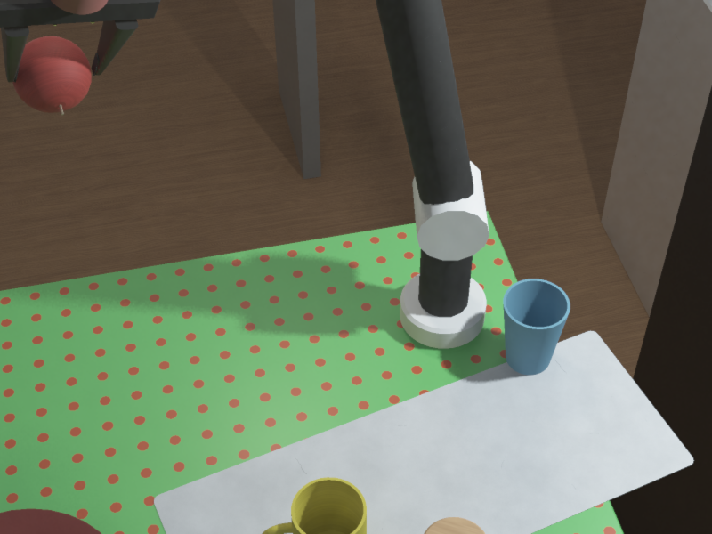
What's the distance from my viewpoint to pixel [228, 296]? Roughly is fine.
approx. 147 cm
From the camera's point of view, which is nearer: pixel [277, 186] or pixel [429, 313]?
pixel [429, 313]
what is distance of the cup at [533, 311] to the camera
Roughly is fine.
approx. 139 cm
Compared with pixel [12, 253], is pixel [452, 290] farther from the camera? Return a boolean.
false
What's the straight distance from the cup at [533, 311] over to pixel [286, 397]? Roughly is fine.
approx. 30 cm
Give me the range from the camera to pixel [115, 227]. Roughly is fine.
approx. 273 cm
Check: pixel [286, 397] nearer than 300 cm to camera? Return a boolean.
true
